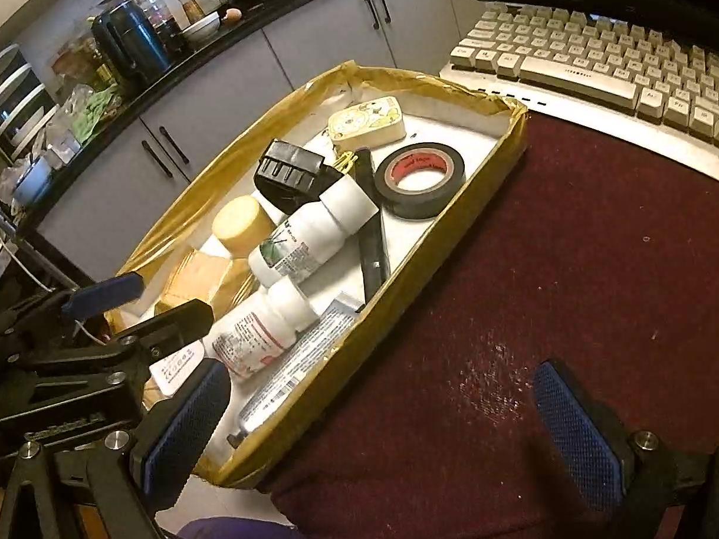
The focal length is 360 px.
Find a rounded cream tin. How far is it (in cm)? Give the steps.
Pixel: (370, 124)
Endpoints: (329, 138), (403, 114)
Apparent span = sqrt((403 - 329)**2 + (138 - 114)**2) = 78 px
Physical span ~ 6.0 cm
Depth = focal length * physical span / apparent span = 360 * 6.0 / 78 = 27.7 cm
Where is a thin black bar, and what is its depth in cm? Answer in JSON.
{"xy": [373, 239], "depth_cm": 20.7}
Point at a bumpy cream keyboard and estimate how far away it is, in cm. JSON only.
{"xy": [642, 79], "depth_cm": 20.7}
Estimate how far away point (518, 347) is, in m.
0.16
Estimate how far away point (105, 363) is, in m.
0.10
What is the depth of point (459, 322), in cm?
17.9
